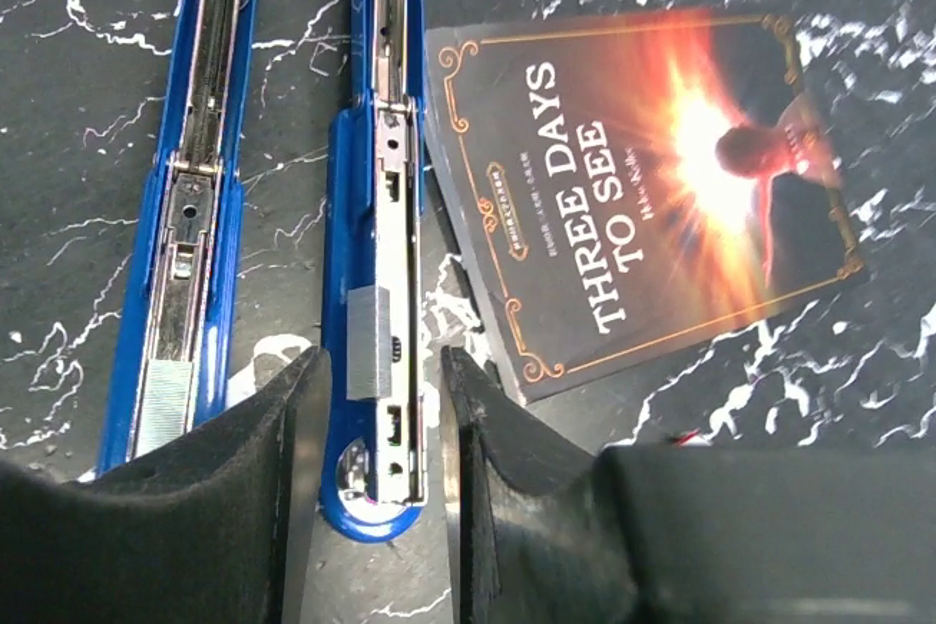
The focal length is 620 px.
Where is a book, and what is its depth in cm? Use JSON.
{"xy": [634, 158], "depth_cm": 26.6}
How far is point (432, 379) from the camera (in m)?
0.23
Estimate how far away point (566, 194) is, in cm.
25.2
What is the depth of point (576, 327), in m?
0.24
